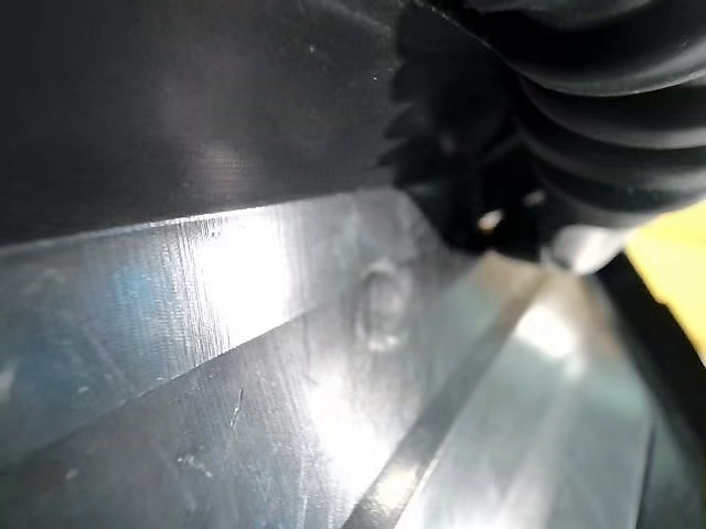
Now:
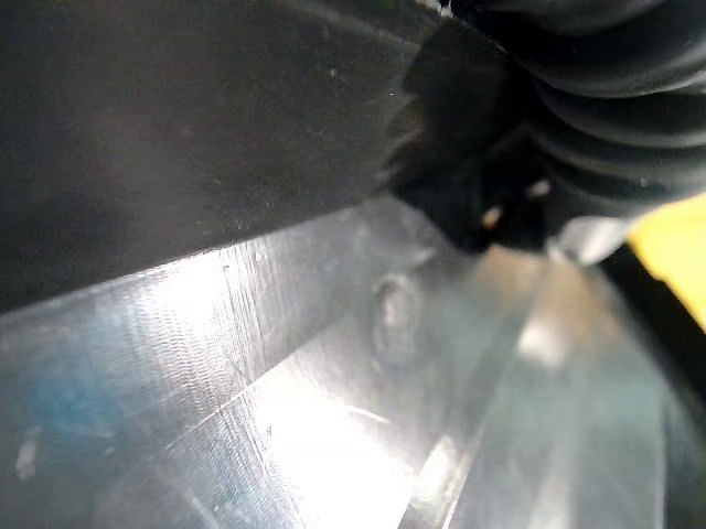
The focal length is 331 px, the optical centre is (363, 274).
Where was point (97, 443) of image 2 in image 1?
moved
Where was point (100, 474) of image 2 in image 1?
moved
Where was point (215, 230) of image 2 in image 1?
moved
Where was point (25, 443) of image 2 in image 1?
moved
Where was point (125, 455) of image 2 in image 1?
moved
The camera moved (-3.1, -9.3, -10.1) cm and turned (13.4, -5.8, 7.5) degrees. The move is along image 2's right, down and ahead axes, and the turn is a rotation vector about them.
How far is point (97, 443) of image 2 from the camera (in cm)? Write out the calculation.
Same point in image 1: it moved, so can't triangulate
Estimated depth ~ 4.9 cm
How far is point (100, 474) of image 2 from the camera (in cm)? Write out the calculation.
Same point in image 1: it moved, so can't triangulate
Estimated depth ~ 4.9 cm
